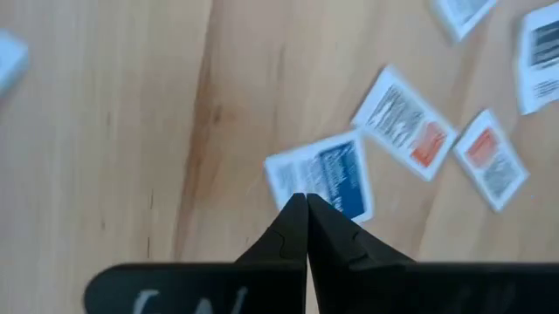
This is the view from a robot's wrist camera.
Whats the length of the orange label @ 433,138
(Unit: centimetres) About 2.2 centimetres.
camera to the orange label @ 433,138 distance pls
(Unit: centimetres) About 15.2 centimetres.
